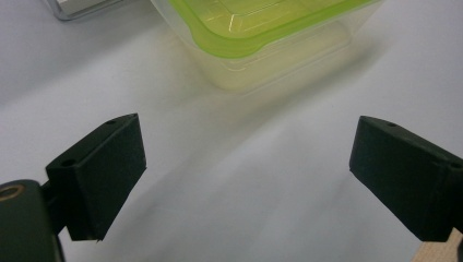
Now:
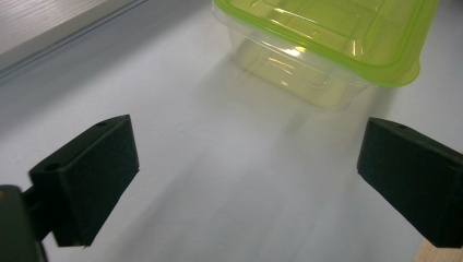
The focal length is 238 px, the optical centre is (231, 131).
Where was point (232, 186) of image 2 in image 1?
[296, 117]
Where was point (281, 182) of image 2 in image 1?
[339, 120]
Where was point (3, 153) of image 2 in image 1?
[100, 69]
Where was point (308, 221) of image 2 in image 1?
hidden
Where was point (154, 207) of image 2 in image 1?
[230, 125]
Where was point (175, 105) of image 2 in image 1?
hidden
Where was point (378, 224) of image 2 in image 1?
hidden
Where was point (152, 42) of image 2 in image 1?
out of view
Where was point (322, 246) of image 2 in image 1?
hidden
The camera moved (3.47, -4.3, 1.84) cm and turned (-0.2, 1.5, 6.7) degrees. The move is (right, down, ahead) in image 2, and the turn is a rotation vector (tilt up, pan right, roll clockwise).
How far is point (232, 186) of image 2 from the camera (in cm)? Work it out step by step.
Match in image 1: (296, 117)
Lens distortion: small
With the camera's turn undone = (296, 117) rotated by (0.2, -1.5, -6.7) degrees = (287, 109)
Shift in y = 109 - 186 = -77 px
Pixels from centre = 109 - 131 = -22 px
Depth = (focal length * move down - pixels from centre * move ahead) / shift = (238 * (-4.3) - (-22) * 1.84) / (-77) = (-1023.4 - (-40.48)) / (-77) = -982.92 / (-77) = 12.8 cm
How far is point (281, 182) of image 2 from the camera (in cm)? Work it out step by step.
Match in image 1: (339, 120)
Lens distortion: small
With the camera's turn undone = (339, 120) rotated by (0.2, -1.5, -6.7) degrees = (330, 107)
Shift in y = 107 - 182 = -75 px
Pixels from centre = 107 - 131 = -24 px
Depth = (focal length * move down - pixels from centre * move ahead) / shift = (238 * (-4.3) - (-24) * 1.84) / (-75) = (-1023.4 - (-44.16)) / (-75) = -979.24 / (-75) = 13.1 cm
